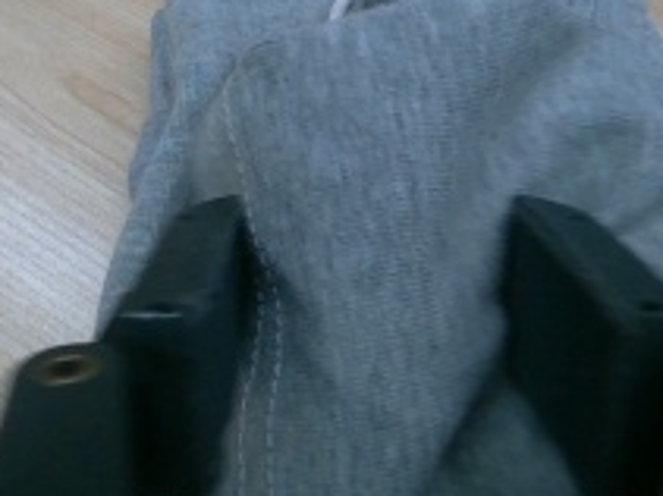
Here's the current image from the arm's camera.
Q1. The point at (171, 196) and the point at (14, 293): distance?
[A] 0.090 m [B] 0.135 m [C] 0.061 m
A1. C

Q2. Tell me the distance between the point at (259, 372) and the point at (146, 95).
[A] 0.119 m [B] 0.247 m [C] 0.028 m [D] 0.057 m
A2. A

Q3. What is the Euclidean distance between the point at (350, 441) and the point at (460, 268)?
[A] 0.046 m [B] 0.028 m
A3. B

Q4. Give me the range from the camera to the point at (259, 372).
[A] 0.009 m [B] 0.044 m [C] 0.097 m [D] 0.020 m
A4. C

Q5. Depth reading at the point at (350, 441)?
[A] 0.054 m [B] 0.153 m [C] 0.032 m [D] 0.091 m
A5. D

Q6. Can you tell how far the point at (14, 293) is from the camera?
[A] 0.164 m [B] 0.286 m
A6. A

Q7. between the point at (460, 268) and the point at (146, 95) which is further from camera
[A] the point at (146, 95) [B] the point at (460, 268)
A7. A

